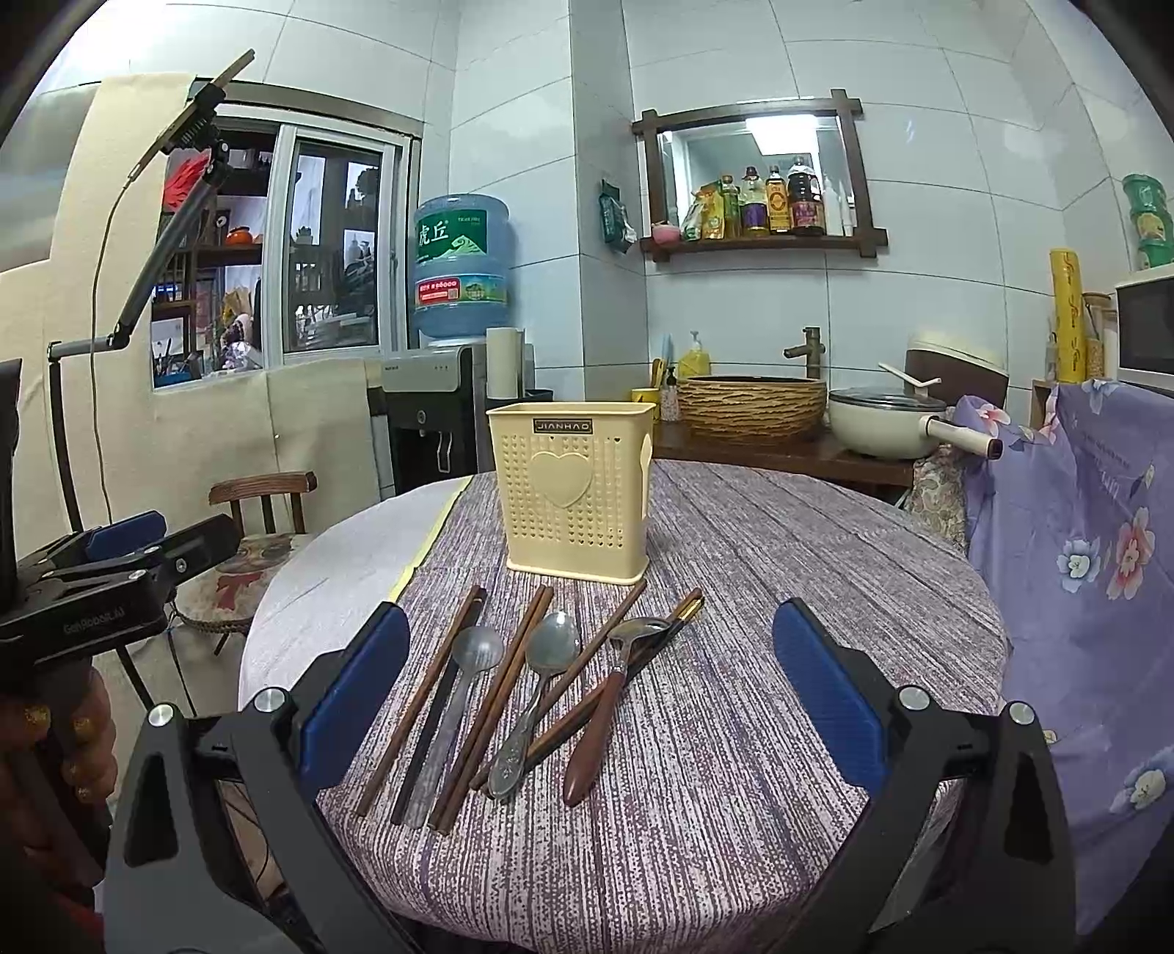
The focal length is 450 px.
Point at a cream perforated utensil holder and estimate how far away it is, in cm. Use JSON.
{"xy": [577, 492], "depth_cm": 38.6}
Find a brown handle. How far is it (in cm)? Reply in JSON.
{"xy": [606, 705], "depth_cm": 23.2}
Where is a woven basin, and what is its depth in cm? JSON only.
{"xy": [753, 404], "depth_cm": 90.9}
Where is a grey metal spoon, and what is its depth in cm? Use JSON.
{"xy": [456, 705], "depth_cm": 24.2}
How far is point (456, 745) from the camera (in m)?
0.21
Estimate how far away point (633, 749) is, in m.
0.21
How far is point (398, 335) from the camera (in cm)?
121.4
